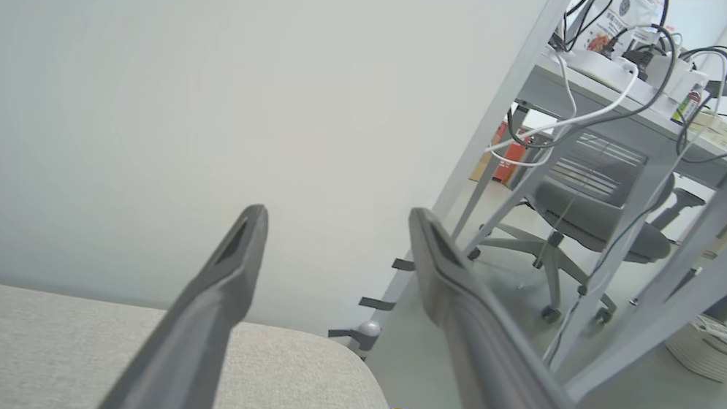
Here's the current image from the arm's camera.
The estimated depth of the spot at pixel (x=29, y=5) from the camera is 33.8cm.
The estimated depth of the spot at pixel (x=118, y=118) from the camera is 41.5cm.
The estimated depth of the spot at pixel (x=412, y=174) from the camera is 55.2cm.
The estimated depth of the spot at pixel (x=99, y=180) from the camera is 44.5cm.
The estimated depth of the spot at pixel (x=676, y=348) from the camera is 150.0cm.
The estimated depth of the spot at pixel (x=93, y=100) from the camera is 39.8cm.
